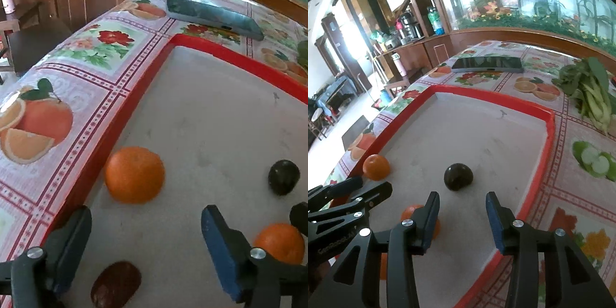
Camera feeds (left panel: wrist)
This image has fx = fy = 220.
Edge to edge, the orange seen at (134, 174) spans 1.4 inches.
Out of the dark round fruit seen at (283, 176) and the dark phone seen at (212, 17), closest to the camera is the dark round fruit.
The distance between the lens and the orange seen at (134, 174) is 4.8 inches.
